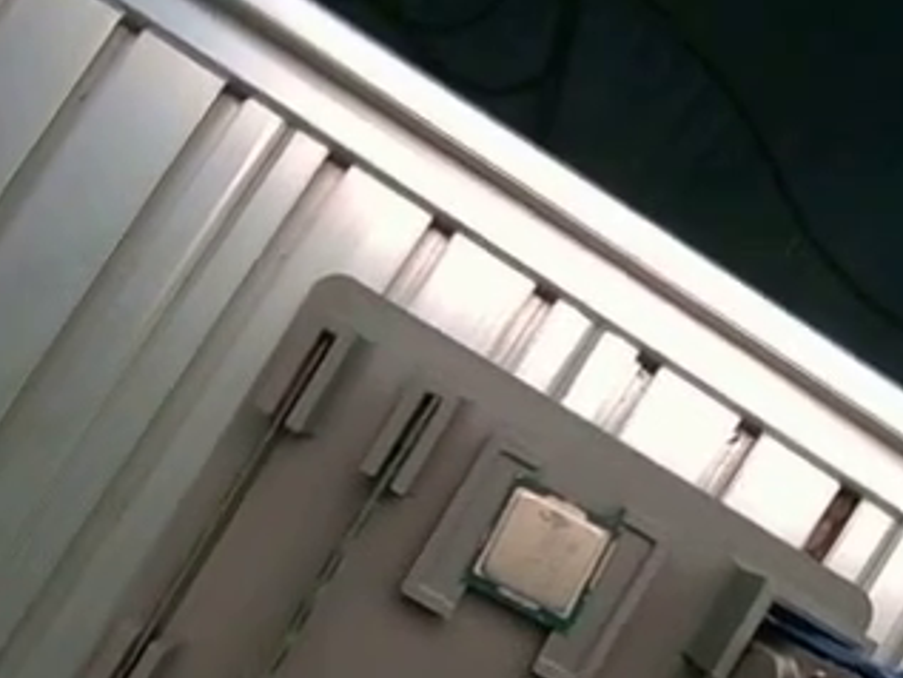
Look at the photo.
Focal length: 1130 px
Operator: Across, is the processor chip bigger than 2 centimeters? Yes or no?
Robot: Yes.
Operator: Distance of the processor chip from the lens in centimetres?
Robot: 34.4 centimeters.
